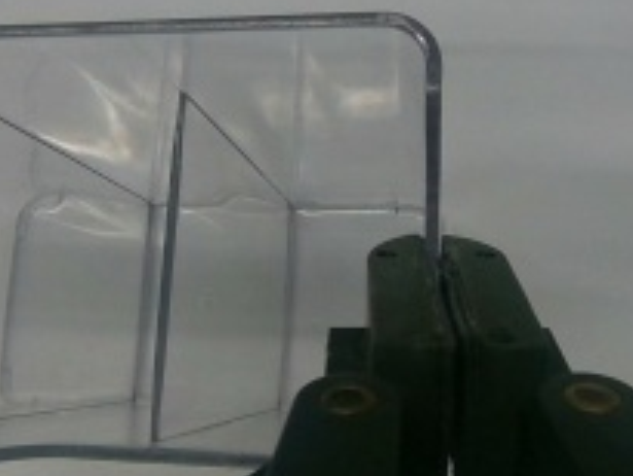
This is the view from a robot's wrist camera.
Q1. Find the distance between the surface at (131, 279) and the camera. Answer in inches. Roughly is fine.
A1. 8

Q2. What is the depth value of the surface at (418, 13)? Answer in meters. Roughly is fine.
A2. 0.20

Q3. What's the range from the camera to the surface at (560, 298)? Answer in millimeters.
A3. 174

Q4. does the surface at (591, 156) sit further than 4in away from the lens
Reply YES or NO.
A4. YES.

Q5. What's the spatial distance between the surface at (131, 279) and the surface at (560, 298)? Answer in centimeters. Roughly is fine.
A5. 12

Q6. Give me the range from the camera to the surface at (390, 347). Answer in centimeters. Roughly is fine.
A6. 8

